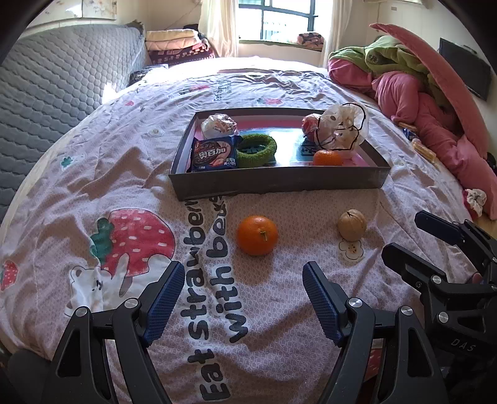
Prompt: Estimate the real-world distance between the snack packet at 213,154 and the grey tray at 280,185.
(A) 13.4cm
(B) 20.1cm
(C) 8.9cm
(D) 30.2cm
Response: C

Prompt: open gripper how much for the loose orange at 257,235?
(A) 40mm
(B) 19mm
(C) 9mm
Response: A

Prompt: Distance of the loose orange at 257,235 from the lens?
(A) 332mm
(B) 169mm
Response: B

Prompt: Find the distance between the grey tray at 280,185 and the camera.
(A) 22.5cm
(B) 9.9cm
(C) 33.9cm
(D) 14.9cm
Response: A

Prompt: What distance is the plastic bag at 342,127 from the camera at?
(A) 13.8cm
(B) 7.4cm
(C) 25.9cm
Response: C

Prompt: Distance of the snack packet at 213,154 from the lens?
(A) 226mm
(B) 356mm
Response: A

